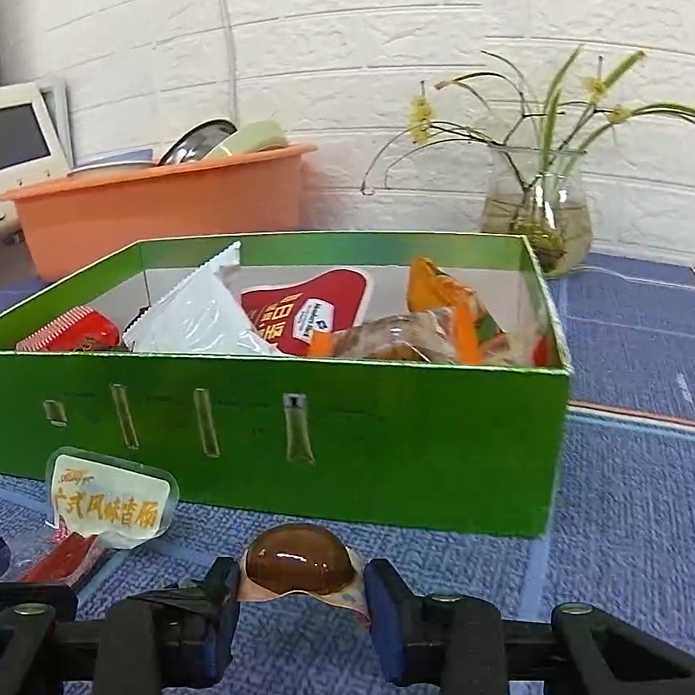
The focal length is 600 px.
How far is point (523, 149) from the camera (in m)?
0.47
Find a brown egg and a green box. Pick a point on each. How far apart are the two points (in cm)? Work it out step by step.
Brown egg: at (299, 555), depth ≈ 13.5 cm
Green box: at (410, 443), depth ≈ 20.4 cm
Gap in the image plane ≈ 4.4 cm
Depth gap = 20.4 - 13.5 = 6.9 cm
Distance = √(gap in the image plane² + depth gap²) = √(4.4² + 6.9²) = 8.2 cm
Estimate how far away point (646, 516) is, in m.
0.21
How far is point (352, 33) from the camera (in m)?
0.58
